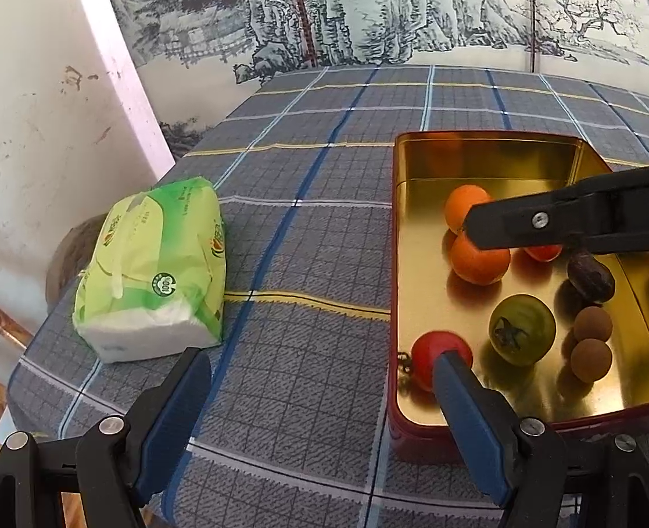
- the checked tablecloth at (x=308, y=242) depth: 27.6 centimetres
